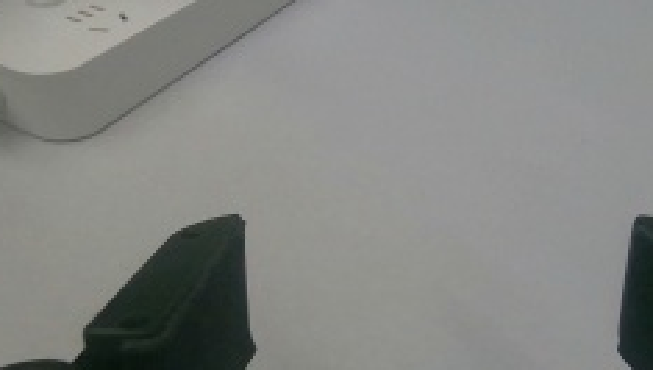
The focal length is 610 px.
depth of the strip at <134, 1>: 27.3cm
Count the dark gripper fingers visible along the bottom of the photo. There are two dark gripper fingers visible.
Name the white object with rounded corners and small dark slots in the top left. A power strip
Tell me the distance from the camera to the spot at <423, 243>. 21.4cm
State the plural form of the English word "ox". The plural of "ox" is "oxen".
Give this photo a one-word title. Gripper
